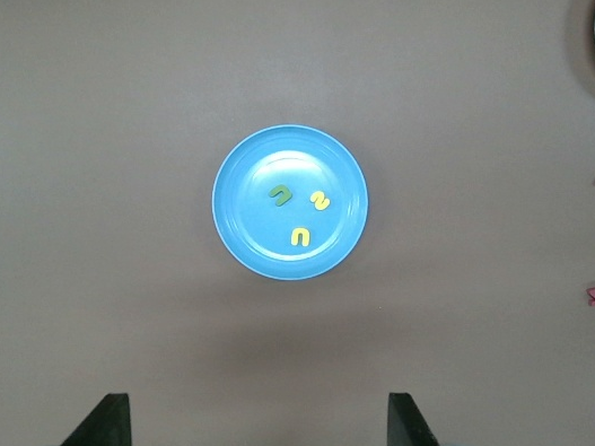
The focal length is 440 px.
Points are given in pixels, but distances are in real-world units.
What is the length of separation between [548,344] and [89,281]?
2.097 feet

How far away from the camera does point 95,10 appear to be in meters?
0.551

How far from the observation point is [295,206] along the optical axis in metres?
0.574

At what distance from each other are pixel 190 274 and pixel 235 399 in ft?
0.620

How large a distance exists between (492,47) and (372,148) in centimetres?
19.6

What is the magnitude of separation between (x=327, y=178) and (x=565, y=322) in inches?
15.14

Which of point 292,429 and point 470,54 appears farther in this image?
point 292,429

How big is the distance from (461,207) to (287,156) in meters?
0.240

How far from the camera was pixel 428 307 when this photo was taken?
598 millimetres

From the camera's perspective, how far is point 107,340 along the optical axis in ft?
1.956

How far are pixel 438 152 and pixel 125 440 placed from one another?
0.521 metres

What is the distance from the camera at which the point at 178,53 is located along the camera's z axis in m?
0.558

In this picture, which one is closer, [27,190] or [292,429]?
[27,190]

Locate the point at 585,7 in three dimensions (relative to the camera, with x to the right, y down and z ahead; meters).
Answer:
(0.359, -0.268, 0.558)

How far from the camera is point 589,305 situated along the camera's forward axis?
601mm

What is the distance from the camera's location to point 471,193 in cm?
58.2

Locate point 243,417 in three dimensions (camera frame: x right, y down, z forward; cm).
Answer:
(-7.7, 27.7, 61.1)

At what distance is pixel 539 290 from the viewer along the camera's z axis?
23.54 inches

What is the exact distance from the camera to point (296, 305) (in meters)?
0.595

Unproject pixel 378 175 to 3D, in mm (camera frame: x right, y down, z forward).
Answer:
(106, -61, 578)
